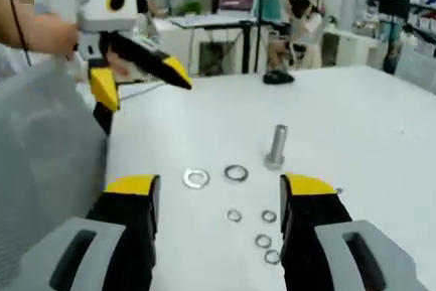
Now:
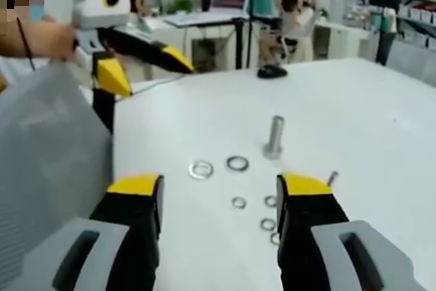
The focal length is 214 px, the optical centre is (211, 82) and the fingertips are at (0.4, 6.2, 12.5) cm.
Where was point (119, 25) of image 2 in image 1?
[123, 30]
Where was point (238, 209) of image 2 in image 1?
[233, 223]
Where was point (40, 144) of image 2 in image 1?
[33, 142]
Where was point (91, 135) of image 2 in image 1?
[87, 135]
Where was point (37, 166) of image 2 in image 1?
[28, 166]
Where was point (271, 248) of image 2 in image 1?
[265, 266]
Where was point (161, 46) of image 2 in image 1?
[163, 57]
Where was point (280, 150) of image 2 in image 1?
[282, 160]
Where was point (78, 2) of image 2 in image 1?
[82, 3]
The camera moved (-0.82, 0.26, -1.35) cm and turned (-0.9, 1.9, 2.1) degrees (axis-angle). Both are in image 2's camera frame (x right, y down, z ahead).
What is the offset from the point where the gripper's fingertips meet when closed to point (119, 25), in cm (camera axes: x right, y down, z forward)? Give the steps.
In image 1: (123, 30)
Lens distortion: too large to triangulate
Depth ≈ 26.1 cm
Right of the camera ≈ -12.3 cm
Down from the camera ≈ -7.6 cm
Offset = (right, down, depth) - fingertips = (-12.3, -7.6, 26.1) - (0.4, 6.2, 12.5) = (-12.7, -13.8, 13.6) cm
Between the fingers? no
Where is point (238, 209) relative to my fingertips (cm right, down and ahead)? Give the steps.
In image 1: (233, 223)
Lens distortion: too large to triangulate
Depth ≈ 22.0 cm
Right of the camera ≈ 3.1 cm
Down from the camera ≈ 15.1 cm
Offset = (right, down, depth) - fingertips = (3.1, 15.1, 22.0) - (0.4, 6.2, 12.5) = (2.7, 8.9, 9.5) cm
Between the fingers? no
